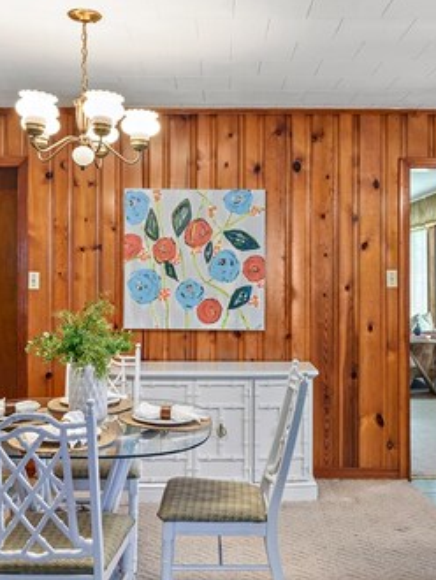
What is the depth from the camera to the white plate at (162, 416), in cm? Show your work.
Opposite edges: (131, 412), (203, 417)
Real span parallel to the image plane ≈ 28.9 cm
Span in the image = √((203 - 131)² + (417 - 412)²) = 72 px
Focal length ≈ 670 px
Distance from the camera = focal length × real span / span in the image = 670 × 28.9 / 72 = 268.9 cm
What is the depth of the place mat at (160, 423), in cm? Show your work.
Opposite edges: (121, 419), (210, 423)
Real span parallel to the image plane ≈ 35.2 cm
Span in the image = √((210 - 121)² + (423 - 419)²) = 89 px
Distance from the camera = focal length × real span / span in the image = 670 × 35.2 / 89 = 265.0 cm
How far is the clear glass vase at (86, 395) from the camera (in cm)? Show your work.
Opposite edges: (68, 365), (103, 421)
Real span parallel to the image plane ≈ 26.8 cm
Span in the image = √((103 - 68)² + (421 - 365)²) = 66 px
Distance from the camera = focal length × real span / span in the image = 670 × 26.8 / 66 = 272.1 cm
